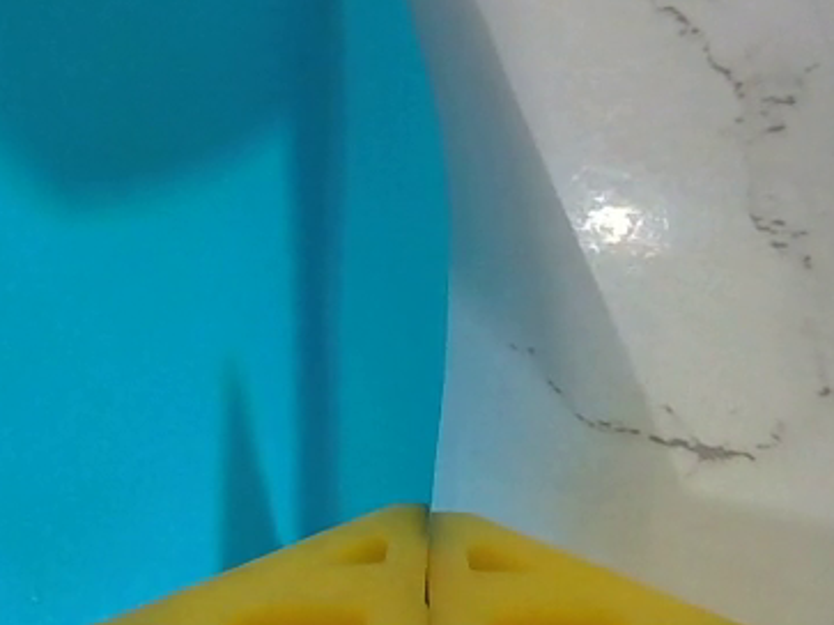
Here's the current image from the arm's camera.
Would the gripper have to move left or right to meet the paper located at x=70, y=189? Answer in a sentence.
In this image, the paper sits on the gripper's left.

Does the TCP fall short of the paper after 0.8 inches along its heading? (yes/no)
yes

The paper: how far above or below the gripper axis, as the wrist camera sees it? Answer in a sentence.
In the wrist camera image, the vertical offset of the paper from the gripper's pointing line is 0.8 inches up.

